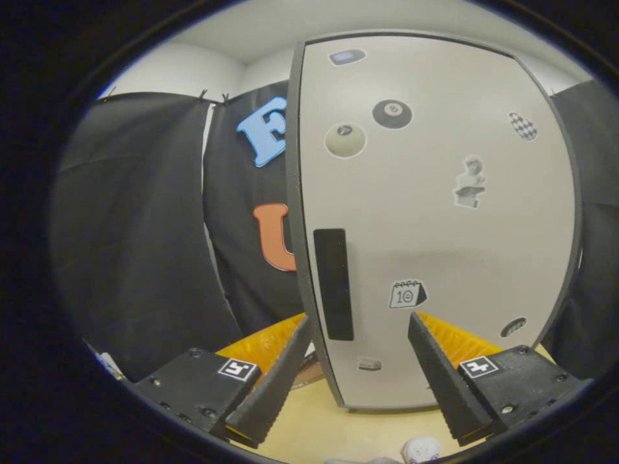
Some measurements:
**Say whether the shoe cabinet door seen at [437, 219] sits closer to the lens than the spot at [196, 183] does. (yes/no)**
yes

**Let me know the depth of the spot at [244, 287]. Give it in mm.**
1021 millimetres

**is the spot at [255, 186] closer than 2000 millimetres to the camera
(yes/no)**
yes

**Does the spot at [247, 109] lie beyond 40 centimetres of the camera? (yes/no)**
yes

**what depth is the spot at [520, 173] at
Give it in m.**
0.134 metres

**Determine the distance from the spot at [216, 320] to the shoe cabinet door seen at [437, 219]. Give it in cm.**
117.4 centimetres

